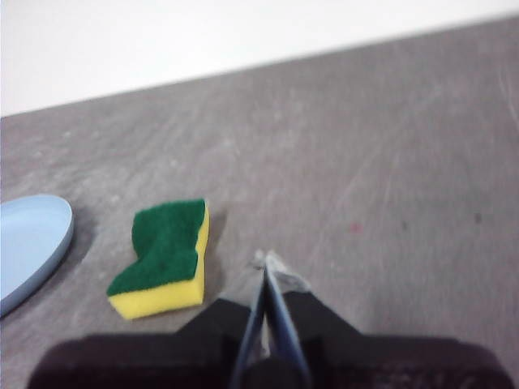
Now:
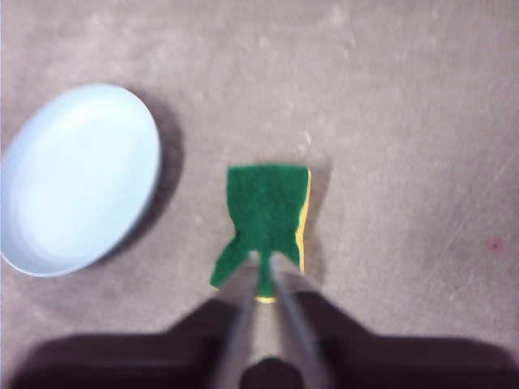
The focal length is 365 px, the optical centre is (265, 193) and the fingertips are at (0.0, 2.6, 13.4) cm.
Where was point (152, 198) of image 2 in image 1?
[57, 262]
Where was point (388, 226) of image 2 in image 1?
[274, 237]
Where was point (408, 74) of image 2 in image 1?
[277, 160]
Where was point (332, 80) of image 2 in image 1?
[225, 171]
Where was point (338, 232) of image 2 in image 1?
[235, 250]
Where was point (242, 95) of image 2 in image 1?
[153, 190]
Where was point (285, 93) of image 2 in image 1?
[188, 184]
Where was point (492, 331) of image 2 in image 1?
[369, 277]
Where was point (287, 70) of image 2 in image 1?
[191, 172]
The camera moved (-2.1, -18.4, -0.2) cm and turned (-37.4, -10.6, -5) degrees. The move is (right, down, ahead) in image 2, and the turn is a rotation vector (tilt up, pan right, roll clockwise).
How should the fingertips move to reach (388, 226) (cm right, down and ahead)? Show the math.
Match in image 1: (274, 237)
Lens distortion: small
Corrected for the turn = (274, 237) rotated by (37.4, 10.6, 5) degrees = (359, -20)
Shift in y = -20 - 226 = -246 px
Pixels from centre = -20 - 193 = -213 px
Depth = (focal length · move down - pixels from centre · move ahead) / shift = (365 · (-18.4) - (-213) · (-0.2)) / (-246) = (-6716 - 42.6) / (-246) = -6758.6 / (-246) = 27.5 cm
Right of the camera = (x - centre x) · depth / focal length = (388 - 265) · 27.5 / 365 = 9.3 cm
Down from the camera = (y - centre y) · depth / focal length = (226 - 193) · 27.5 / 365 = 2.5 cm
Offset = (right, down, depth) - fingertips = (9.3, 2.5, 27.5) - (0.0, 2.6, 13.4) = (9.3, -0.1, 14.1) cm
Between the fingers? no
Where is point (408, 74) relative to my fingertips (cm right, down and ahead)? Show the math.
Match in image 1: (277, 160)
Lens distortion: small
Corrected for the turn = (277, 160) rotated by (37.4, 10.6, 5) degrees = (383, -143)
Shift in y = -143 - 74 = -217 px
Pixels from centre = -143 - 193 = -336 px
Depth = (focal length · move down - pixels from centre · move ahead) / shift = (365 · (-18.4) - (-336) · (-0.2)) / (-217) = (-6716 - 67.2) / (-217) = -6783.2 / (-217) = 31.3 cm
Right of the camera ≈ 12.1 cm
Down from the camera ≈ -10.1 cm
Offset = (right, down, depth) - fingertips = (12.1, -10.1, 31.3) - (0.0, 2.6, 13.4) = (12.1, -12.7, 17.9) cm
Between the fingers? no
